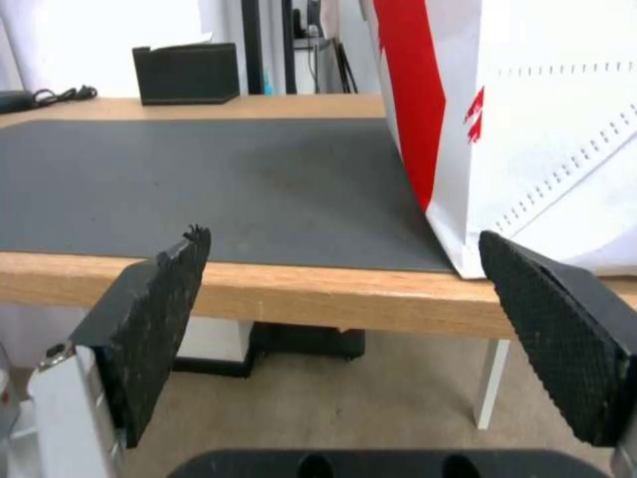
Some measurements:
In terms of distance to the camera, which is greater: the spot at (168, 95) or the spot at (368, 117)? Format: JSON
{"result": "spot at (168, 95)"}
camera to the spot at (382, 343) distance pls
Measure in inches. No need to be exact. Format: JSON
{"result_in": 50}
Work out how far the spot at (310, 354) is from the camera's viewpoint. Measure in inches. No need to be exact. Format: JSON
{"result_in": 49}
